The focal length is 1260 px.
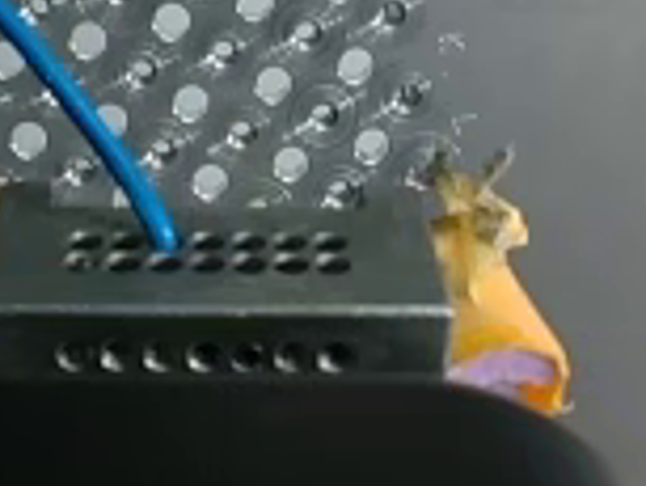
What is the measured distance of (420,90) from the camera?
305mm

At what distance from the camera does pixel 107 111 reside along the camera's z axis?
0.979 ft

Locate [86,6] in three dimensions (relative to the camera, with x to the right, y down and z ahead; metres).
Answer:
(-0.055, -0.055, 0.289)

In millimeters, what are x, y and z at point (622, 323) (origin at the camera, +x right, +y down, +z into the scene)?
(75, 20, 331)

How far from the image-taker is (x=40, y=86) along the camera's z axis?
0.294 metres

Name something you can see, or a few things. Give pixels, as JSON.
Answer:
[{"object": "connector", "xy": [200, 323]}]

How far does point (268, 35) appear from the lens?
0.972 ft

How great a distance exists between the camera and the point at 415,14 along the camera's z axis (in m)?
0.299

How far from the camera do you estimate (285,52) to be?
29.8cm

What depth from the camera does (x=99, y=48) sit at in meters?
0.293

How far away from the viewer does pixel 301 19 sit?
0.971 ft
